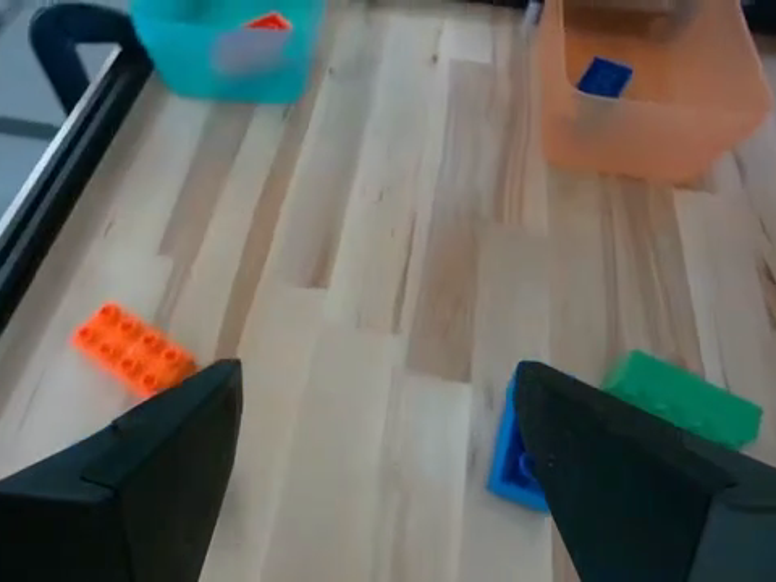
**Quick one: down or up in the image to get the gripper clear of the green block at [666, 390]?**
up

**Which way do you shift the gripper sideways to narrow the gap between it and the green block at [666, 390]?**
right

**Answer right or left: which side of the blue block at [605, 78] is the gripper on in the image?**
left

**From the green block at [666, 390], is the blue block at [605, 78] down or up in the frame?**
up

